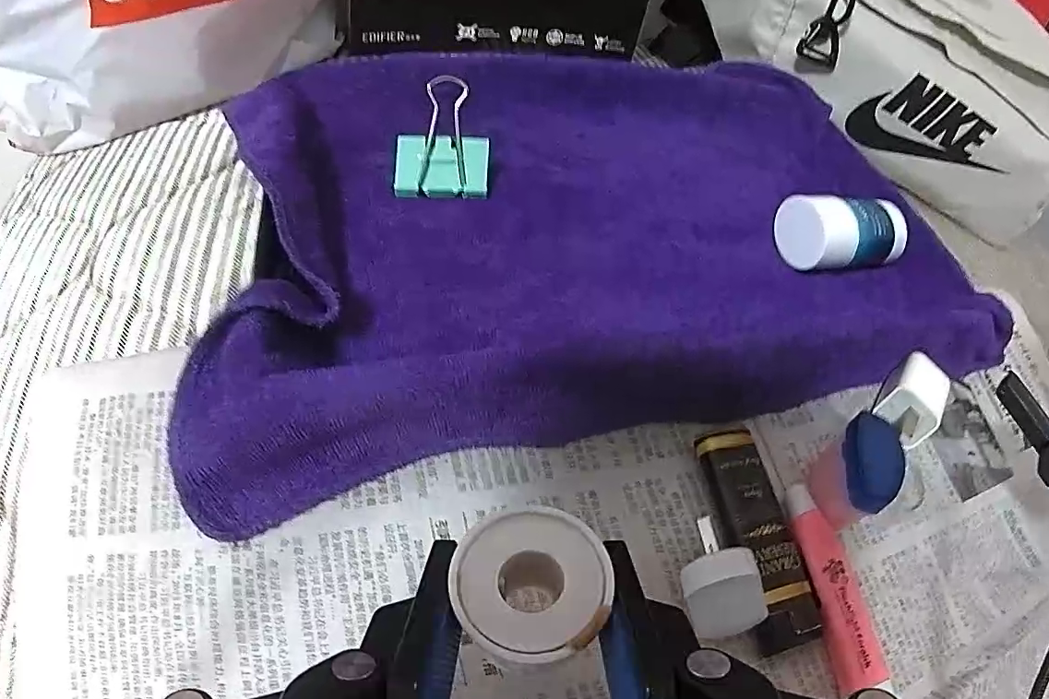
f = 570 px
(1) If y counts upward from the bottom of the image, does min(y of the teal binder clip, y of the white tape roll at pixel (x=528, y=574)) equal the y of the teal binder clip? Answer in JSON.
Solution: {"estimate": "no"}
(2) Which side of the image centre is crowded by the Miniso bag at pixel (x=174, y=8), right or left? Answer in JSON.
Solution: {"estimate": "left"}
